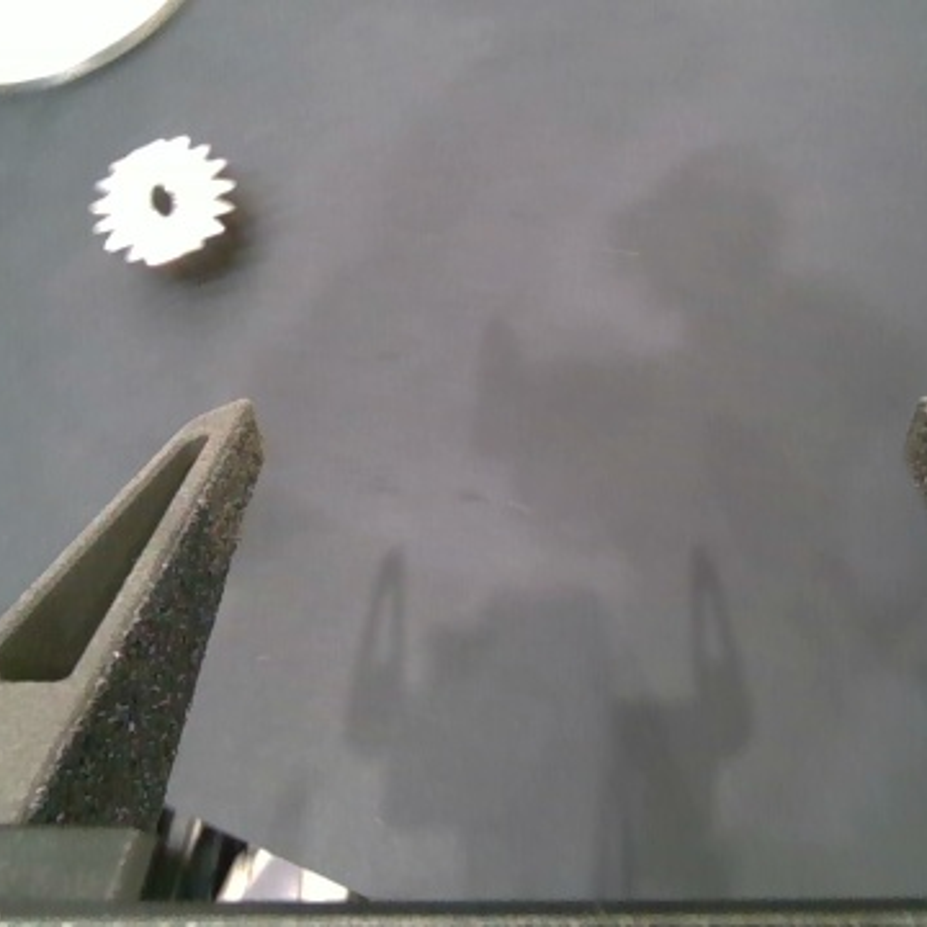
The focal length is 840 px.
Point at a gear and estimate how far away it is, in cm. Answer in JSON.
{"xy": [160, 209], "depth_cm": 28.3}
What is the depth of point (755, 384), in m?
0.292
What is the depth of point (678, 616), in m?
0.283
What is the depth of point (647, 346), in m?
0.294
